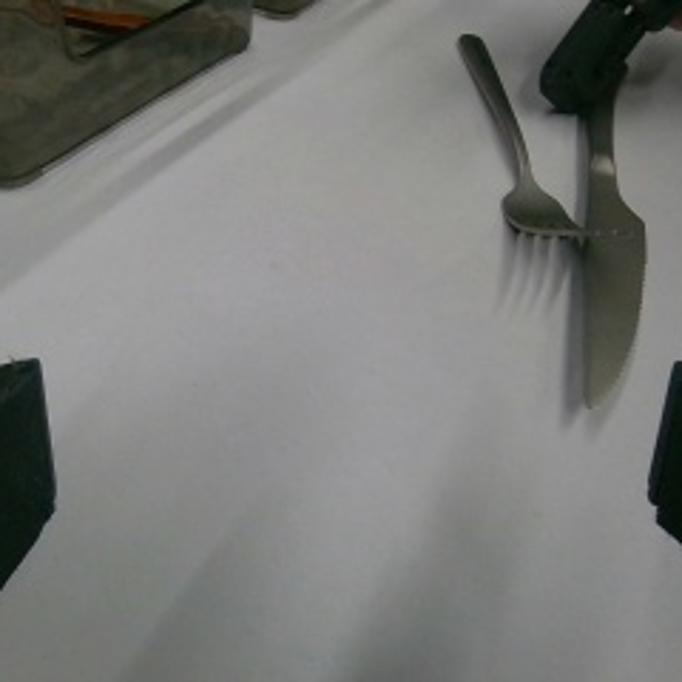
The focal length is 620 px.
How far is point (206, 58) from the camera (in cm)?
26.1
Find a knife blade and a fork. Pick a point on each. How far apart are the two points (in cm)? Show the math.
Knife blade: at (615, 231), depth: about 21.1 cm
Fork: at (535, 217), depth: about 21.3 cm
Offset in the image plane: about 2.7 cm
Depth offset = 21.3 - 21.1 = 0.2 cm
Distance = sqrt(offset in the image plane^2 + depth offset^2) = sqrt(2.7^2 + 0.2^2) = 2.7 cm
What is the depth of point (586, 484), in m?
0.149
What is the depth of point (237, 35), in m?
0.274
